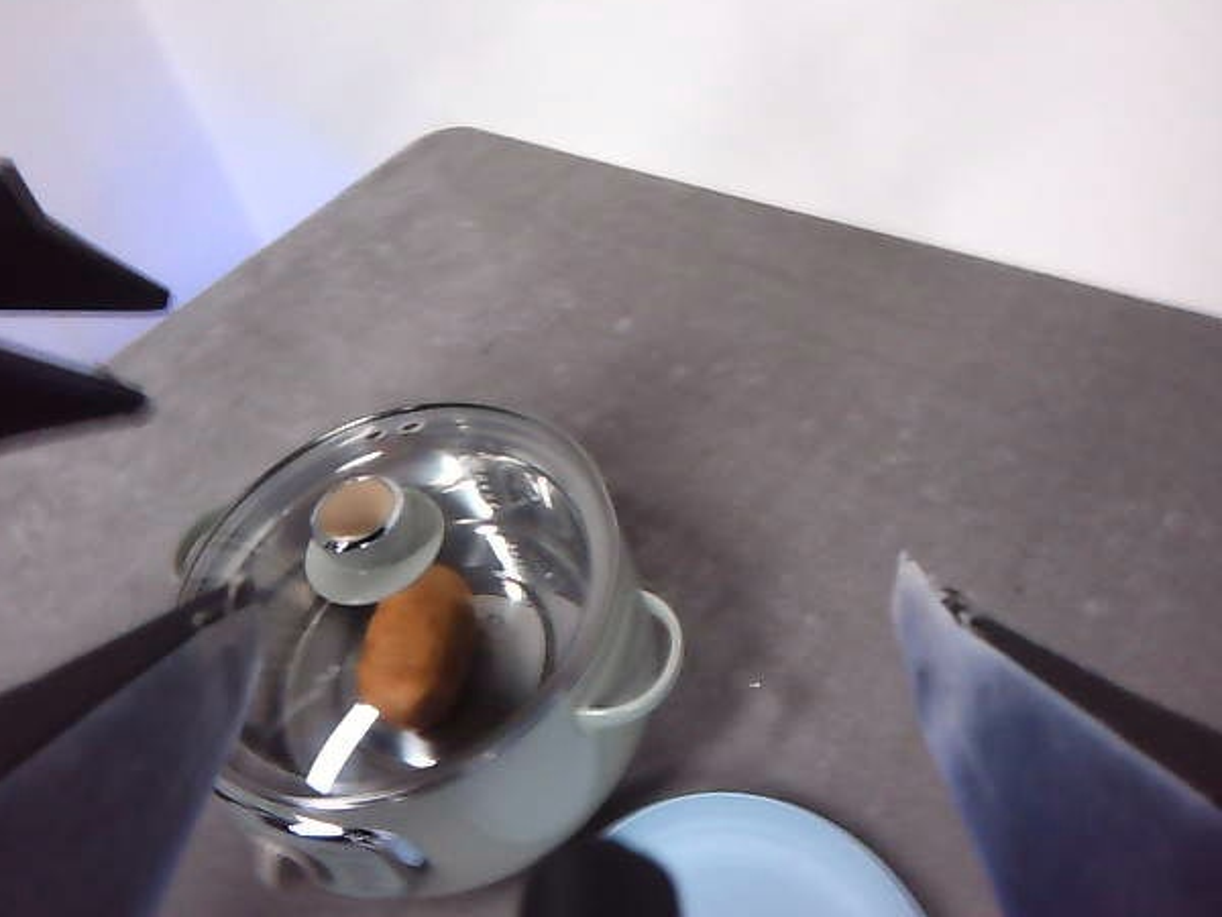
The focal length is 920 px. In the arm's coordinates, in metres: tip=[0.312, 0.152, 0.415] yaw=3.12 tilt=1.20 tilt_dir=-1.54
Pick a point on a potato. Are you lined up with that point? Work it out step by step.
Potato: pixel (418, 649)
Where the gripper would land, going straight down: below the picture
Error right in the picture: about -0.123 m
Error up in the picture: about 0.190 m
Picture right, in the arm's axes = (cos(yaw), sin(yaw)) = (cos(3.12), sin(3.12)) = (-1.000, 0.022)
Picture up, in the arm's axes = (-sin(yaw), cos(yaw)) = (-0.022, -1.000)
Move = error right * picture right + error up * picture up = -0.123 * (-1.000, 0.022) + 0.190 * (-0.022, -1.000) = (0.119, -0.193) m
Goal = tip + move = (0.312, 0.152) + (0.119, -0.193) = (0.431, -0.041) m
Length of the move = sqrt(0.119^2 + (-0.193)^2) = 0.227 m
Lined up (within 0.02 m)? 0.227 >= 0.02, so no
